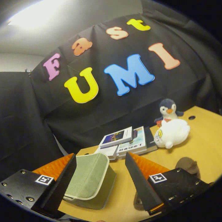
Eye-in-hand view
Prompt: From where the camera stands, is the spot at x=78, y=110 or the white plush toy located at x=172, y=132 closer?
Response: The white plush toy located at x=172, y=132, it seems.

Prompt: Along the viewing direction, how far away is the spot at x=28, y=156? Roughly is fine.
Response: The camera is 65 cm from the spot at x=28, y=156.

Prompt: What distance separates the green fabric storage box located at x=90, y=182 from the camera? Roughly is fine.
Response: I'd estimate 24 cm.

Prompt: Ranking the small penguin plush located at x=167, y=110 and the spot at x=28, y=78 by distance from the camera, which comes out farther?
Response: The spot at x=28, y=78 sits farther back.

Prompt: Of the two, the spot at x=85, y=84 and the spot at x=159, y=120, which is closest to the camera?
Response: I'd say the spot at x=159, y=120.

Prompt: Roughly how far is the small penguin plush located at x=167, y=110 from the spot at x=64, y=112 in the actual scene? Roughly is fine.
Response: Just about 98 cm.

